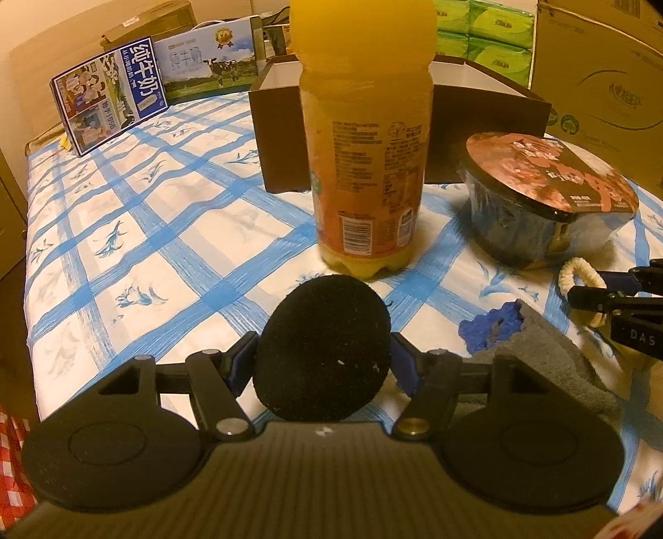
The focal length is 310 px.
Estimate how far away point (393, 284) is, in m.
0.242
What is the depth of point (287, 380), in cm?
12.0
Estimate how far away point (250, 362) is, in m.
0.125
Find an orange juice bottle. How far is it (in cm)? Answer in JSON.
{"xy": [367, 55], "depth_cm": 13.1}
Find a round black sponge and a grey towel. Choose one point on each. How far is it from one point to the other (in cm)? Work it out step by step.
Round black sponge: at (323, 360), depth ≈ 12.3 cm
Grey towel: at (539, 345), depth ≈ 16.1 cm
Gap in the image plane ≈ 14.2 cm
Depth gap = 16.1 - 12.3 = 3.8 cm
Distance = sqrt(gap in the image plane^2 + depth gap^2) = sqrt(14.2^2 + 3.8^2) = 14.7 cm
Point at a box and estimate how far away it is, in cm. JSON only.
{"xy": [473, 100], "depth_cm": 25.4}
